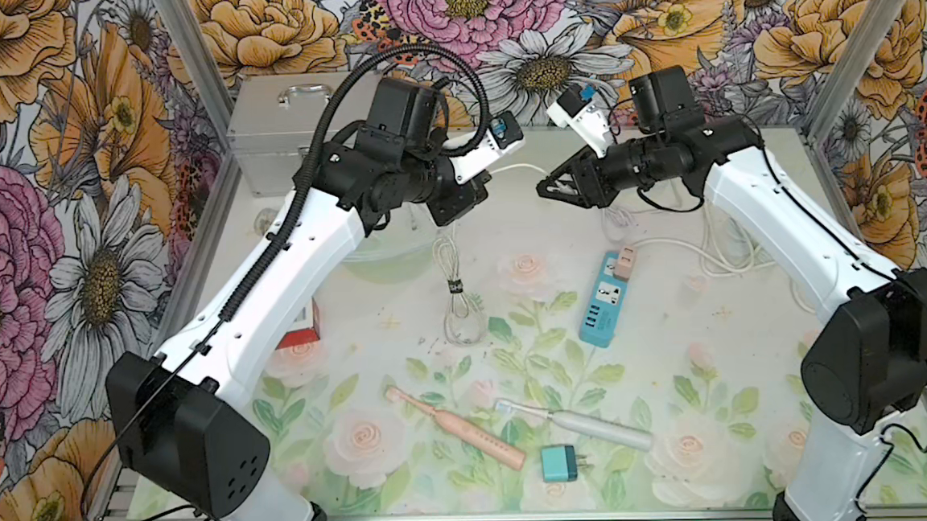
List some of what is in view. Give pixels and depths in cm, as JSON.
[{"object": "pink electric toothbrush", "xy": [499, 448], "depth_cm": 82.6}, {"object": "teal plug adapter", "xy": [559, 462], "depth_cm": 81.3}]
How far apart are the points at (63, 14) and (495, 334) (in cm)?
73.3
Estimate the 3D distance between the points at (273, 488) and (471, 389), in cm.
37.3
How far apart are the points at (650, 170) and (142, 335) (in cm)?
82.4
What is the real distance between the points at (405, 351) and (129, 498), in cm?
40.3
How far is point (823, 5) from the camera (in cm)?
105.6
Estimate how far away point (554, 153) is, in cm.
78.3
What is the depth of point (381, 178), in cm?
54.6
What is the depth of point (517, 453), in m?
0.83
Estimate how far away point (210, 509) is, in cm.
44.2
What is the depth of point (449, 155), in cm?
68.1
